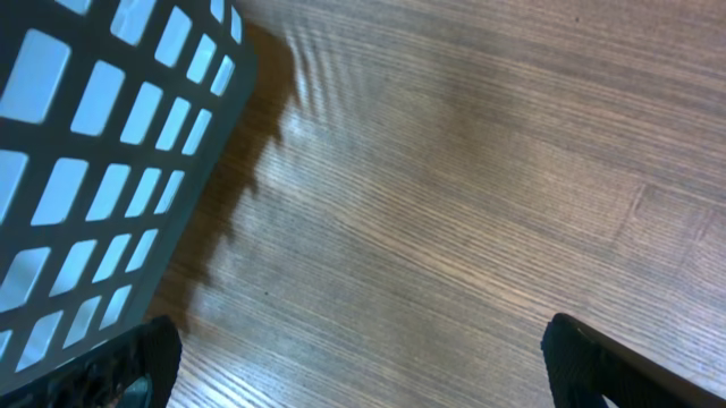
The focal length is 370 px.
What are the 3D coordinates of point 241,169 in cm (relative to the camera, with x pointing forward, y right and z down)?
(25.2, -8.4, -2.4)

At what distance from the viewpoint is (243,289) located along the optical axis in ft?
0.818

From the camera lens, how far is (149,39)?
0.458ft

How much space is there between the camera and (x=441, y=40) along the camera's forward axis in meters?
0.233

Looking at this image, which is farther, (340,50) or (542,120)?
(340,50)

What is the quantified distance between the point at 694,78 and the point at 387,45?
0.589ft

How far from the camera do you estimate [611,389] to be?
0.232 ft

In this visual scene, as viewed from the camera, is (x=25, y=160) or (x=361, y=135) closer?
(x=25, y=160)

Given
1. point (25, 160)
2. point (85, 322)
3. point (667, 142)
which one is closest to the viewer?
point (25, 160)

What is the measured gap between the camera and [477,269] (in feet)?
0.738

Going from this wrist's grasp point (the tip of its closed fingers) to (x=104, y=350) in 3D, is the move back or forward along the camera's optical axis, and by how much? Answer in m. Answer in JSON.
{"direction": "back", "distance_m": 0.023}

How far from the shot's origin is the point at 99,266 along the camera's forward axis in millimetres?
171

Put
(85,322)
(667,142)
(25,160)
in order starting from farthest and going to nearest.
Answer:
(667,142) → (85,322) → (25,160)

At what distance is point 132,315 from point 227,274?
6.3 centimetres

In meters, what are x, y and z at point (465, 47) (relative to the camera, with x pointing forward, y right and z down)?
(0.230, 0.064, -0.099)

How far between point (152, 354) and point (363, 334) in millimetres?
166

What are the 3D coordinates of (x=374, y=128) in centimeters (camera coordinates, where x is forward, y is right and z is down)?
(23.8, 0.7, -4.9)

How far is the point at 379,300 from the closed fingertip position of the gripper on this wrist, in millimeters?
142

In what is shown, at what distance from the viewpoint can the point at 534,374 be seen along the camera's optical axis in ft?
0.714

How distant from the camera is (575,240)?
216mm

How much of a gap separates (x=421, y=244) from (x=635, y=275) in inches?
4.87

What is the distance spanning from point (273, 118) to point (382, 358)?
0.173m

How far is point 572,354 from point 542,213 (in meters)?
0.152

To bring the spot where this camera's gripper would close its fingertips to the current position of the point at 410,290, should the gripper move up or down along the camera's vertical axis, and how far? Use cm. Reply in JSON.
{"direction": "down", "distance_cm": 2.0}

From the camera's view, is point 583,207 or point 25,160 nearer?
point 25,160

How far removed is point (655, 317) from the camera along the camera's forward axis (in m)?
0.208

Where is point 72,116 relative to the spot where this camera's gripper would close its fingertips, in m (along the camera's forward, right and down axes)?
(0.027, -0.097, -0.064)
